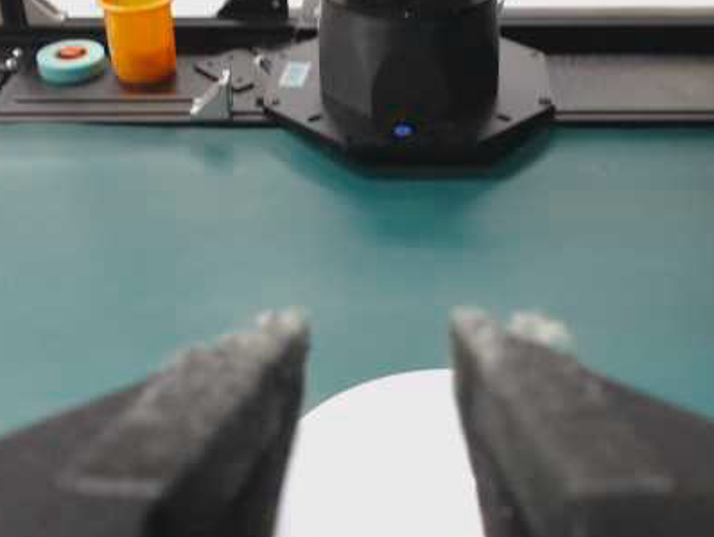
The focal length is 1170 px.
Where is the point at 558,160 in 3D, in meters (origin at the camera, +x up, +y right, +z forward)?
(0.071, 0.133, 0.766)

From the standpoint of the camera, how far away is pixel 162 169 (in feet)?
2.498

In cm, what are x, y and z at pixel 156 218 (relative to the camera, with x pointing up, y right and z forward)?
(3.0, -12.1, 71.1)

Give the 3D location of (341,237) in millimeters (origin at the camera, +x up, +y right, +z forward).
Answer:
(18, -9, 691)

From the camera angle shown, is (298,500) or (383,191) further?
(383,191)

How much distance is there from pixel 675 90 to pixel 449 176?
220mm

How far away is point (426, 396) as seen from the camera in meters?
0.483

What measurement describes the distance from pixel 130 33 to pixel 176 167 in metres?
0.150

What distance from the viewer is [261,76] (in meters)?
0.859

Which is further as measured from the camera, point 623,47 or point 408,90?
point 623,47

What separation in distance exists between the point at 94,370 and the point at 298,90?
0.296 meters

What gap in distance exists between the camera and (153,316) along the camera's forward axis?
2.062 feet

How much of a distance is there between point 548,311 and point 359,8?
0.247 metres

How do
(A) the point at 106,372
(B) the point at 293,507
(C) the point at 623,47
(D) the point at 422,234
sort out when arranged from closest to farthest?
(B) the point at 293,507, (A) the point at 106,372, (D) the point at 422,234, (C) the point at 623,47

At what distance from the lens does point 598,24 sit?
3.040 ft

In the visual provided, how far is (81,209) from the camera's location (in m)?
0.722

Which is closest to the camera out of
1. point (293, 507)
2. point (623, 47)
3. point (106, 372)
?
point (293, 507)

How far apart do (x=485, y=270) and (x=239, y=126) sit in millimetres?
235

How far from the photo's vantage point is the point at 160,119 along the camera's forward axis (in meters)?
0.811

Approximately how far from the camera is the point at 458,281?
65.2cm

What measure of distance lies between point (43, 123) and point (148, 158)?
0.314ft

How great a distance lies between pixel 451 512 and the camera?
1.581ft
